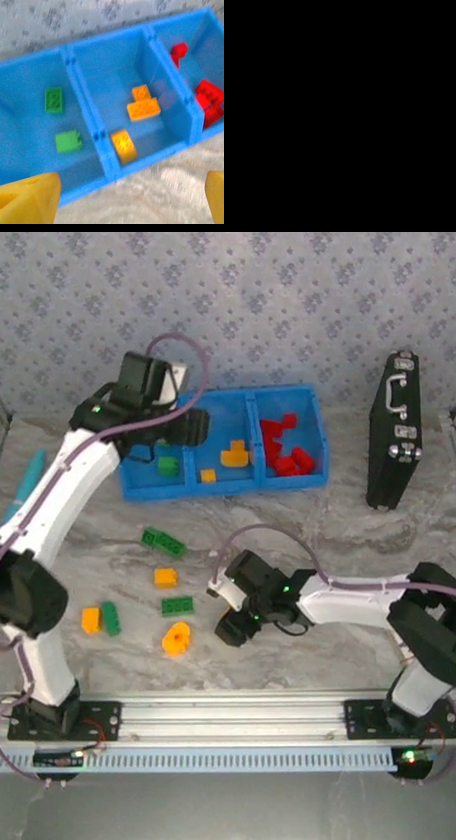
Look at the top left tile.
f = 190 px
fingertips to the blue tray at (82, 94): 21.3 cm
